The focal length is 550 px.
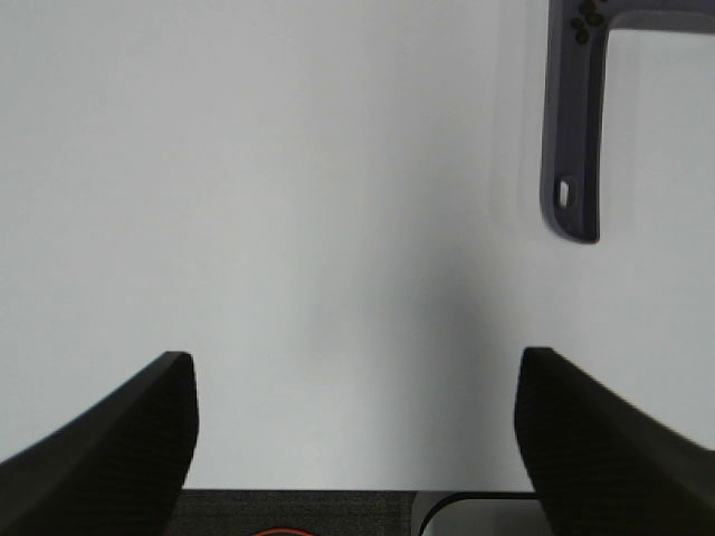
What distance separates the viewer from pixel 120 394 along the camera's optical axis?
96mm

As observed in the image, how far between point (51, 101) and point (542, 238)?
1.054 ft

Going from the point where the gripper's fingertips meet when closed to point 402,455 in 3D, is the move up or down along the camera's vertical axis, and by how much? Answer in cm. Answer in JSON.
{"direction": "down", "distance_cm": 9.6}

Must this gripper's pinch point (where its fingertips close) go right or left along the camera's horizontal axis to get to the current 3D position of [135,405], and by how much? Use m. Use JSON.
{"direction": "left", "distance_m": 0.036}

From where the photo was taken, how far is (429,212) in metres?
0.35

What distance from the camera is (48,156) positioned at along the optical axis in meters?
0.35

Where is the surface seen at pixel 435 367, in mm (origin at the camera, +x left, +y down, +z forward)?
(-50, 78, 344)

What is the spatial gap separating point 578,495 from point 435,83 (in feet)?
0.98

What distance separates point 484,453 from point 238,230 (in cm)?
20.5

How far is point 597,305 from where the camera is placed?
350mm

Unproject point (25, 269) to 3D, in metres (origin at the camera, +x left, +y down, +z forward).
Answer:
(0.205, 0.016, 0.346)

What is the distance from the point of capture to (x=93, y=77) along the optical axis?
351mm

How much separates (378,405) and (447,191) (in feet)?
0.46

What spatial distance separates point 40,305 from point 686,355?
0.40 m

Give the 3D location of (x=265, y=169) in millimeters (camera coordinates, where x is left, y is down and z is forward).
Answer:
(57, -47, 351)

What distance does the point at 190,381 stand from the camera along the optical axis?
0.11m

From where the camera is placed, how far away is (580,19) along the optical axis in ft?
1.15

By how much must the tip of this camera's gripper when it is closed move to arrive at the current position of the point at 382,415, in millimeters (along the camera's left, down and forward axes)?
(-17, 74, 219)

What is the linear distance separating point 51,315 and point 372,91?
245 mm

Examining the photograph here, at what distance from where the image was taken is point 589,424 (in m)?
0.09

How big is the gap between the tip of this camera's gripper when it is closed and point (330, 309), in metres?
0.23

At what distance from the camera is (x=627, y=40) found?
0.35 m
